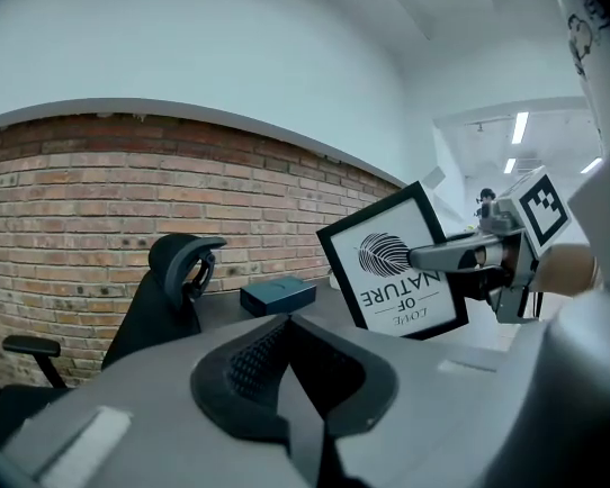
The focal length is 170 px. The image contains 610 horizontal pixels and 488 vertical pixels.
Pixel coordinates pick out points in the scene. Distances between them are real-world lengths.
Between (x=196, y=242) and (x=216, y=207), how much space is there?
15.28 inches

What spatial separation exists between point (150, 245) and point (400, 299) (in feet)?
2.29

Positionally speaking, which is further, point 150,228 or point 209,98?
point 150,228

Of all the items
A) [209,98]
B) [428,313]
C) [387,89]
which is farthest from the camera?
[387,89]

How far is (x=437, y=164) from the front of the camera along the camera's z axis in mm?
1196

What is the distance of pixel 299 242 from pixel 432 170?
134.7cm

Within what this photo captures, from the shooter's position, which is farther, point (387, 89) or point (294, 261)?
point (387, 89)

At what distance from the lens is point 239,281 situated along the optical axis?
0.66 meters

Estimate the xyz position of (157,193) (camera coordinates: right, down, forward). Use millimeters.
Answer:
(-501, -168, 442)

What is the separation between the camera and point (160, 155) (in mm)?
425

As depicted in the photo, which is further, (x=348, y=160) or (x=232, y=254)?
(x=348, y=160)

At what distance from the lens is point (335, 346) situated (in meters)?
0.07

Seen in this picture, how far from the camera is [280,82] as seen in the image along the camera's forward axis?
521mm

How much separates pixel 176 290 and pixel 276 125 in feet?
2.02

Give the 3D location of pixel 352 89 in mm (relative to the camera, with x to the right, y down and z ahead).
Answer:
(308, -909, 783)

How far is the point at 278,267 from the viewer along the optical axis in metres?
0.77

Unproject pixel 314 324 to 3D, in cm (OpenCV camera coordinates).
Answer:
(0.6, 4.8, 9.7)

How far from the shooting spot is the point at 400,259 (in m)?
0.21

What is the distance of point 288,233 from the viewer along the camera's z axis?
30.78 inches

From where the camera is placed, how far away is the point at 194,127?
475 millimetres

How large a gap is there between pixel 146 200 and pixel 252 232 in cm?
41.4

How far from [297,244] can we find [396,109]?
1.44m

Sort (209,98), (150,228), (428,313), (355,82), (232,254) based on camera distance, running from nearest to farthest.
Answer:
(428,313) < (209,98) < (150,228) < (232,254) < (355,82)
